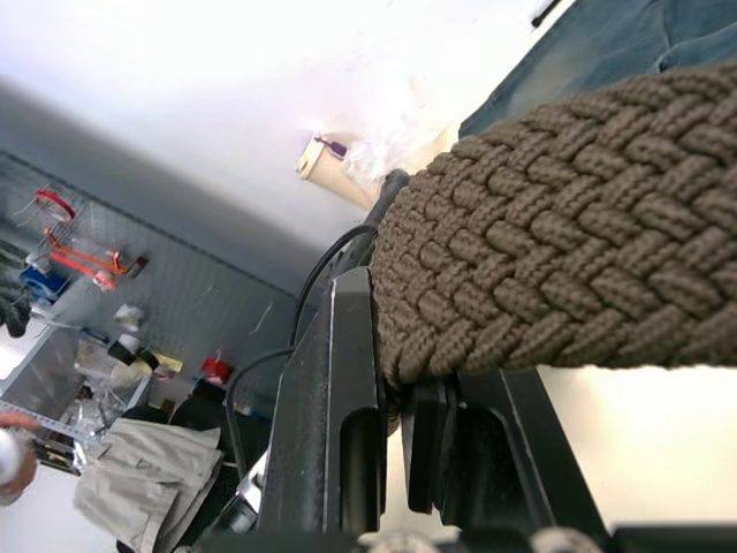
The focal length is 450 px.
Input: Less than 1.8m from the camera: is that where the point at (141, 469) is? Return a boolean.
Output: True
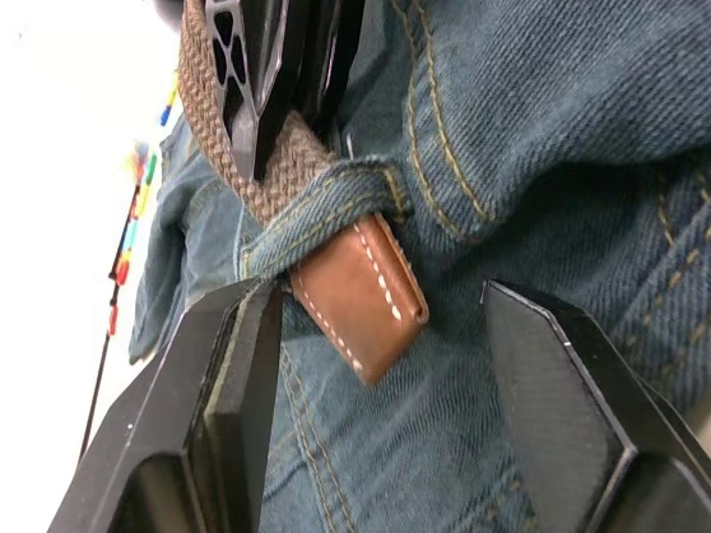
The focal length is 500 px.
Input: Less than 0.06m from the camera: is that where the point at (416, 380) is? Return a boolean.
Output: False
